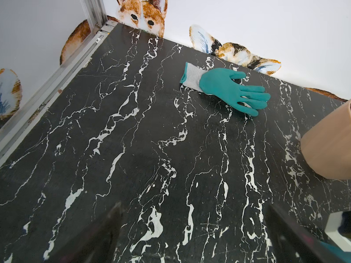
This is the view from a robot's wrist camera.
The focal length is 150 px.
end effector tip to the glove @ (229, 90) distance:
30.1 cm
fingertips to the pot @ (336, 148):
30.3 cm
